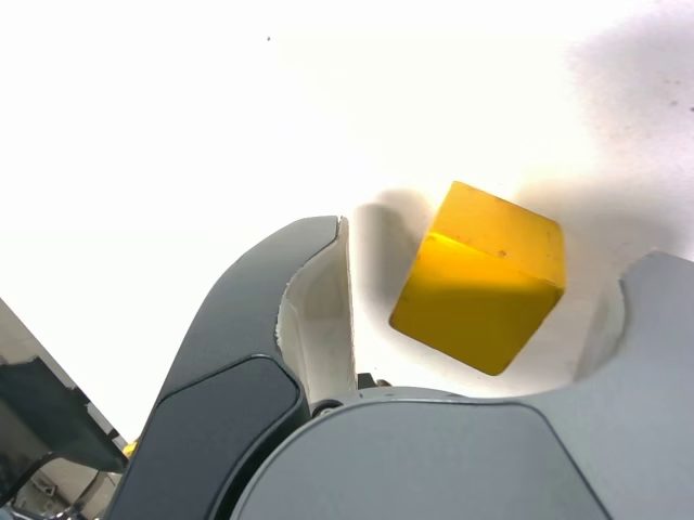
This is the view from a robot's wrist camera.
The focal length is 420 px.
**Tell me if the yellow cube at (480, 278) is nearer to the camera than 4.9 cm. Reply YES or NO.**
NO.

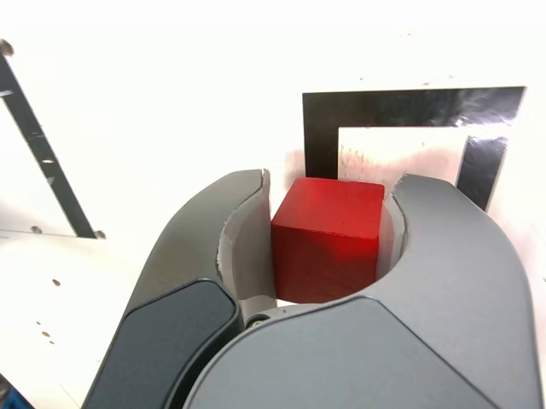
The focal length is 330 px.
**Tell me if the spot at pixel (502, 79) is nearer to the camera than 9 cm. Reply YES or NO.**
NO.

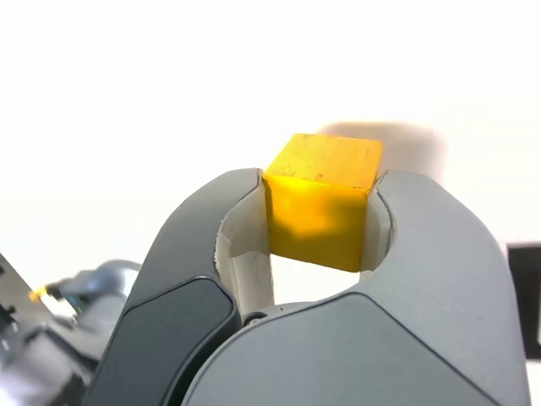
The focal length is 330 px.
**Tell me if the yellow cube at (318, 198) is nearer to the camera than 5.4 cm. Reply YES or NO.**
NO.

